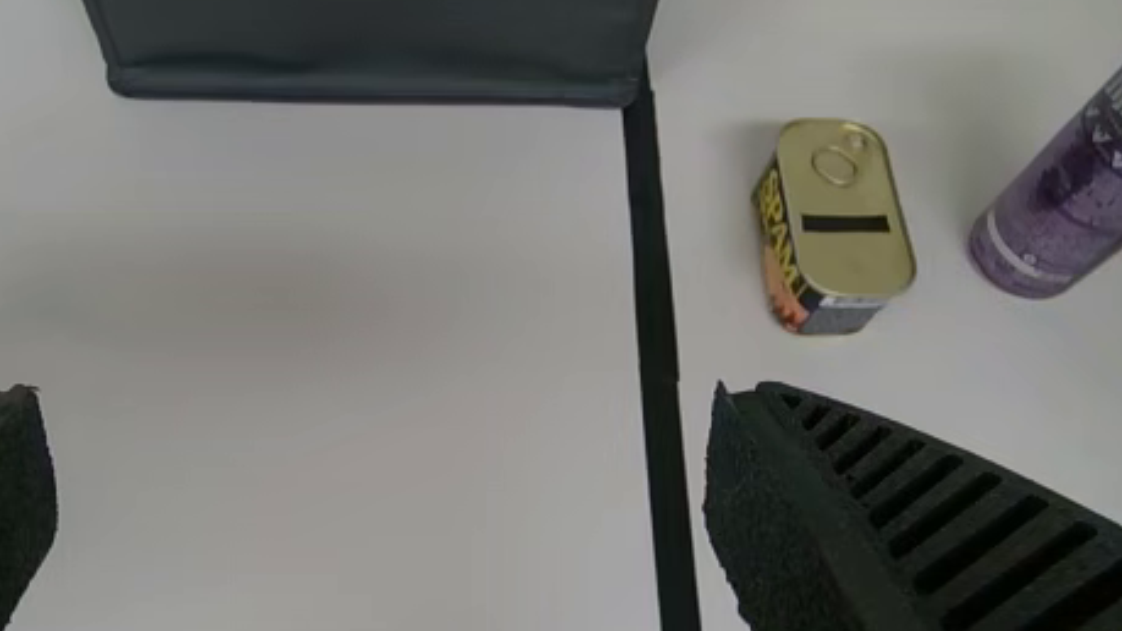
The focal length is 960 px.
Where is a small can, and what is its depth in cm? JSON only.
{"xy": [834, 240], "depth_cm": 45.6}
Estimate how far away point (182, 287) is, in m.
0.49
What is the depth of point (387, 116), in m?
0.53
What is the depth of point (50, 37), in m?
0.56
